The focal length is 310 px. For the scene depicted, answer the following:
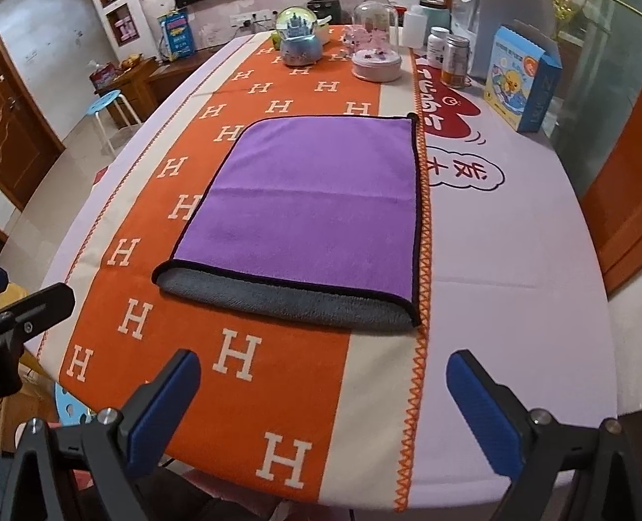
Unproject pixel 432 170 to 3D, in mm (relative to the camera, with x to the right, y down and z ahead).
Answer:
(155, -126, 390)

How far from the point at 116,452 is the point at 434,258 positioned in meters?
0.33

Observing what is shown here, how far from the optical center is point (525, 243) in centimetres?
31.5

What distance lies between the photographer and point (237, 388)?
0.27m

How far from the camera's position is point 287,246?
0.34m

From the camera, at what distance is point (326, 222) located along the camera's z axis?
352mm

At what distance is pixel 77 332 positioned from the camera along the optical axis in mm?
313

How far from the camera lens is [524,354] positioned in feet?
0.82

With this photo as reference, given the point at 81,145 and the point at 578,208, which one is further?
the point at 81,145

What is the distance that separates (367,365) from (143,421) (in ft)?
0.75

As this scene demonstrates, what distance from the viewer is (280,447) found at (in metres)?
0.23

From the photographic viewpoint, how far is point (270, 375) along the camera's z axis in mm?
271

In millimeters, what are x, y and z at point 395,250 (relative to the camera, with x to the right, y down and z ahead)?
(81, -11, 323)

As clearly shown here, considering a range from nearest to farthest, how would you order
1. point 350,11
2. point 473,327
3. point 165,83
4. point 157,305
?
point 473,327 < point 157,305 < point 350,11 < point 165,83

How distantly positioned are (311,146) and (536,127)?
42.4 centimetres

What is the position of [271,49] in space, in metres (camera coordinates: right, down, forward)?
(-0.146, -0.622, 0.722)

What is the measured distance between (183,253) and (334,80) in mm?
466

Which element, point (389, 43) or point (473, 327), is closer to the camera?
point (473, 327)

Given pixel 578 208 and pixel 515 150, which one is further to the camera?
pixel 515 150

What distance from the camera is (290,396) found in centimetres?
25.8

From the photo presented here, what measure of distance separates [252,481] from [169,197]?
0.40 metres

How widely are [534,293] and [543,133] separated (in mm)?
376

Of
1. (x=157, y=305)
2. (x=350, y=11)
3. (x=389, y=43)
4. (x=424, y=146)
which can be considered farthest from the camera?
(x=350, y=11)
